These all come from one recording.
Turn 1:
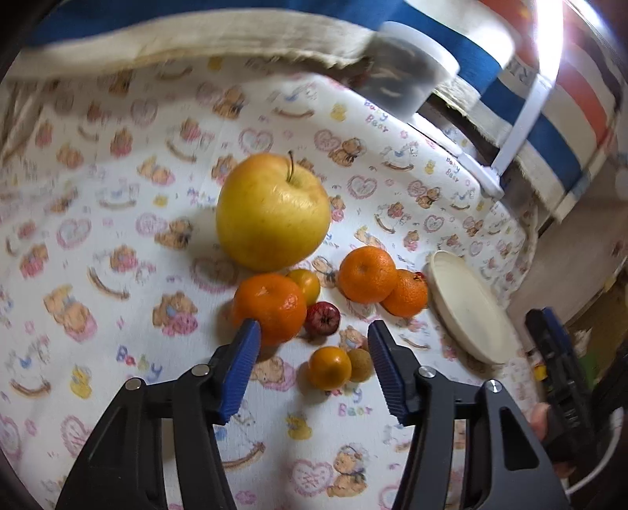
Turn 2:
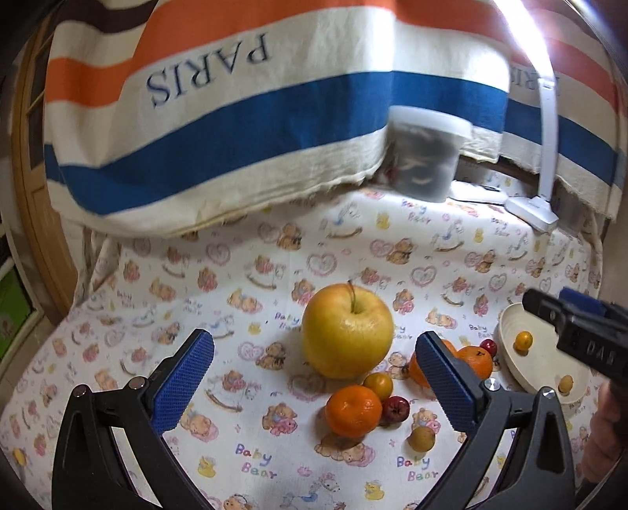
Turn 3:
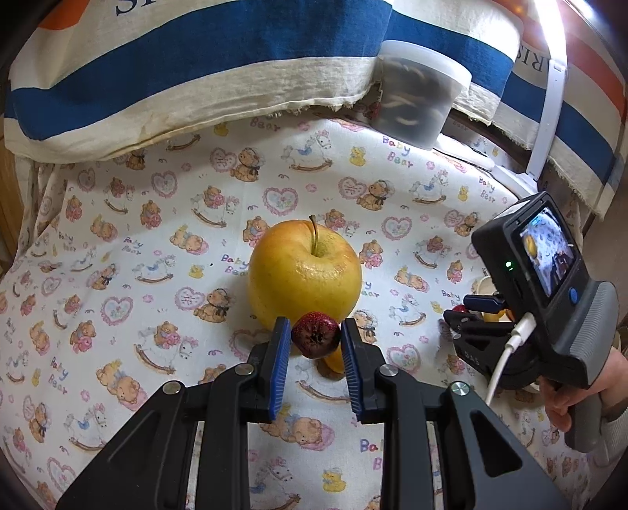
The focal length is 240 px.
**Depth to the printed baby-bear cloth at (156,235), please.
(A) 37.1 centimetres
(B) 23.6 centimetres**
B

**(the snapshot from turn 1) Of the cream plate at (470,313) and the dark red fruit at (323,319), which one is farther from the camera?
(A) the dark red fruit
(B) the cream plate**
B

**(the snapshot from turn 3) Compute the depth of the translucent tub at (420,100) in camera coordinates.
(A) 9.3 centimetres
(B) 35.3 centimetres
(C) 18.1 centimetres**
C

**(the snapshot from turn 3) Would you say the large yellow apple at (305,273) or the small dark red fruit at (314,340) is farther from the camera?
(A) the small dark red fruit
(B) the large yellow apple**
B

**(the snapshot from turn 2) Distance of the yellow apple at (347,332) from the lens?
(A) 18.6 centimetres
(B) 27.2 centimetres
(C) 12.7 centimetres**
A

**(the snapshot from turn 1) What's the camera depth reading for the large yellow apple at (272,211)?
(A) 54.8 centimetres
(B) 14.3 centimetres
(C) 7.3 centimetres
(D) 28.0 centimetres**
B

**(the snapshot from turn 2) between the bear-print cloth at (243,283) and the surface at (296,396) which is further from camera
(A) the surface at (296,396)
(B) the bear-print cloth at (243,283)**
B

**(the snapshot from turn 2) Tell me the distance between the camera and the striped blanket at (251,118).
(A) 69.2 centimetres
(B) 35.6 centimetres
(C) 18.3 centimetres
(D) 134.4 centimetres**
C

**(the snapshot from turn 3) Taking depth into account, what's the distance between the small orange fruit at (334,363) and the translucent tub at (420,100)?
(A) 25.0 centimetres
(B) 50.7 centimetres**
A

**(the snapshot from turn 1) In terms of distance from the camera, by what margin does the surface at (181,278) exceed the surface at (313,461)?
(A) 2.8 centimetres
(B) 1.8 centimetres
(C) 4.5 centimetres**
C

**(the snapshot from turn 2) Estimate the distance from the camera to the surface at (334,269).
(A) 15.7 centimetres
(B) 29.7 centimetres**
B

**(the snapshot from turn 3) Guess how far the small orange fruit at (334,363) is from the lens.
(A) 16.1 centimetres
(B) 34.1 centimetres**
A

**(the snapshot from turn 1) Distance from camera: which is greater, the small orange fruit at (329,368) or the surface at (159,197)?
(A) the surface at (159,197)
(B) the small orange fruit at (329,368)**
A

